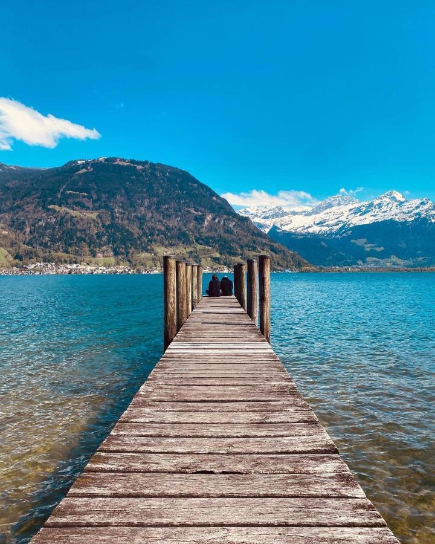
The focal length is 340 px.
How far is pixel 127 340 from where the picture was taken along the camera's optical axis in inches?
843

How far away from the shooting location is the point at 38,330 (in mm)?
25203

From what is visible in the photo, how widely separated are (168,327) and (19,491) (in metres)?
6.58

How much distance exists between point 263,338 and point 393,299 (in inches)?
2115

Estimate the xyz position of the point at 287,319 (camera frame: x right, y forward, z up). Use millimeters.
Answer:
(6517, 31469, -4392)

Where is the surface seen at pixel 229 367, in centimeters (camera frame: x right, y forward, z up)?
(27, 739, -208)

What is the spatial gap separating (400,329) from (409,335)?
2.33 m

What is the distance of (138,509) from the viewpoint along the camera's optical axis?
2.78 meters

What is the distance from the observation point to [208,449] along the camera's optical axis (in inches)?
150

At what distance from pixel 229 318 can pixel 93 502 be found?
1238 cm

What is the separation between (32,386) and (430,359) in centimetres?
1761

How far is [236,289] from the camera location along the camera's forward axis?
26953 millimetres

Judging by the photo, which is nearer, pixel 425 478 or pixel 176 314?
pixel 425 478

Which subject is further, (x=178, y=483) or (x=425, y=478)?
(x=425, y=478)

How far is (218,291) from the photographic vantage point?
26188mm

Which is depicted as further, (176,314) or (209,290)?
(209,290)

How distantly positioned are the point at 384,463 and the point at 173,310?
7.93 meters

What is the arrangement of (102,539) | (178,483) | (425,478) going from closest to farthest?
(102,539) → (178,483) → (425,478)

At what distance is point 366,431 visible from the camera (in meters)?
8.58

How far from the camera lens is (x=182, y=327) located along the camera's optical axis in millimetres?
12906

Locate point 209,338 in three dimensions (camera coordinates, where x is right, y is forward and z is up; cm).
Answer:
(-24, 1063, -209)

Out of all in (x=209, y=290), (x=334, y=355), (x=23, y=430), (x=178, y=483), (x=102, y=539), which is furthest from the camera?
(x=209, y=290)

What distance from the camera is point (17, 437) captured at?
27.5 feet
